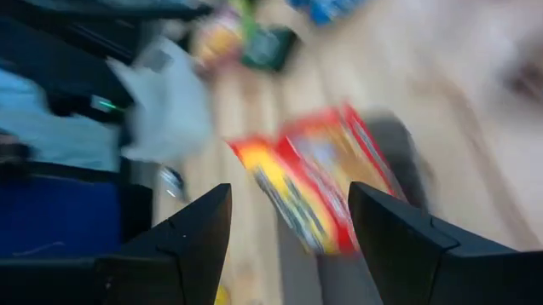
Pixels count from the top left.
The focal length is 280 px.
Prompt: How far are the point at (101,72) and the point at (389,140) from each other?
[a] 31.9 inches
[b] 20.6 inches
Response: [a]

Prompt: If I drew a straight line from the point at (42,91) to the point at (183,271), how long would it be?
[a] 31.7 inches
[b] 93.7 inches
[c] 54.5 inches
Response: [a]

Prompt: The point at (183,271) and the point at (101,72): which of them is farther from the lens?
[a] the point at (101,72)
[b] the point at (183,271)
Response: [a]

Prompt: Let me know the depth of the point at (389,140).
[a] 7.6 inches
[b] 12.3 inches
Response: [a]

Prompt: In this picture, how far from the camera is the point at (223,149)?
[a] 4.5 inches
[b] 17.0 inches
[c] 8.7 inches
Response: [b]

